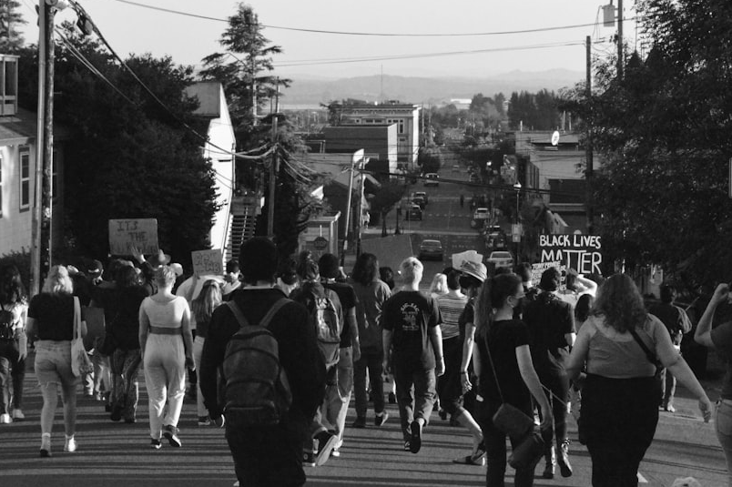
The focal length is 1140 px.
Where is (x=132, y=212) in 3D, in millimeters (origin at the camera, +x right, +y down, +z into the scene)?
(-7422, -984, 36396)

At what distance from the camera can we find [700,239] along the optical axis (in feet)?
91.2

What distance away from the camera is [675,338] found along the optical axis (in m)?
13.7

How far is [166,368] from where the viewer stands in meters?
10.8

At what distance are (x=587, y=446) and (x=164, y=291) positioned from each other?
503cm

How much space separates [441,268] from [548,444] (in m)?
64.5

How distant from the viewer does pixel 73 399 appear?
10540 millimetres

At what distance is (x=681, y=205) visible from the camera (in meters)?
28.2

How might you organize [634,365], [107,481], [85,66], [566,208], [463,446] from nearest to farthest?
[634,365] → [107,481] → [463,446] → [85,66] → [566,208]

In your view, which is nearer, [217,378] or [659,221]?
[217,378]

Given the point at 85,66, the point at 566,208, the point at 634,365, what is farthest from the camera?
the point at 566,208

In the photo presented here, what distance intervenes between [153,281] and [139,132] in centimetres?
2288

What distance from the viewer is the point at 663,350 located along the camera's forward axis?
6.81 meters

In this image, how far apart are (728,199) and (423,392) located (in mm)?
18787

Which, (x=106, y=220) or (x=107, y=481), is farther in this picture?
(x=106, y=220)

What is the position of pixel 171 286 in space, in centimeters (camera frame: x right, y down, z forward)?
(-184, 41, 1087)

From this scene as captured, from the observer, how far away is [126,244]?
29.8 meters

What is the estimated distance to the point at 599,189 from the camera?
29682mm

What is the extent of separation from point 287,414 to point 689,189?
23.9m

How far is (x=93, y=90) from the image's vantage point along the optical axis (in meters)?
35.4

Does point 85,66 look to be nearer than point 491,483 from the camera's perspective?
No

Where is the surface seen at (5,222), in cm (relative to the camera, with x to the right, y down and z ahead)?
(-922, -54, 2936)

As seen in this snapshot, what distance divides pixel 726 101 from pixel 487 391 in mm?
21435
